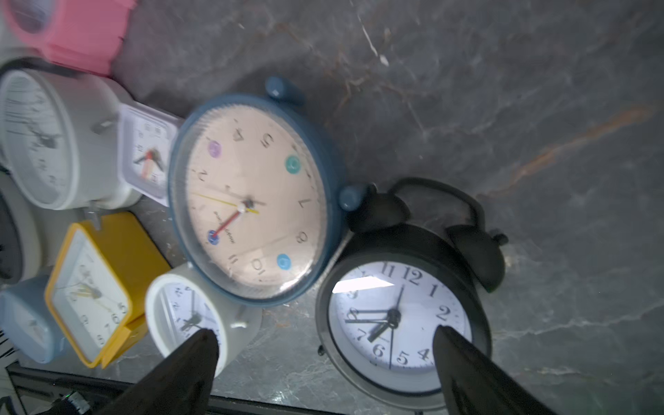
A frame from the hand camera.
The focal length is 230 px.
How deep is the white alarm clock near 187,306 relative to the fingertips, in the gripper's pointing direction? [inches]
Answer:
2.7 in.
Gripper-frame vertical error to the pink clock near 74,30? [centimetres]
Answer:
12.0 cm up.
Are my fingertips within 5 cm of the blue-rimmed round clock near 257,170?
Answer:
No.
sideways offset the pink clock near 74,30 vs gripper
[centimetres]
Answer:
19.0 cm to the left.
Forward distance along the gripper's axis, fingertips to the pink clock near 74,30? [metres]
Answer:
0.146 m.
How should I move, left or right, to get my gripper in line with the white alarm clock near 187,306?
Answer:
Left.
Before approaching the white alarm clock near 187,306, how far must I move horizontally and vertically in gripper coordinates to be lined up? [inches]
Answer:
4.4 in to the left; 2.4 in down.
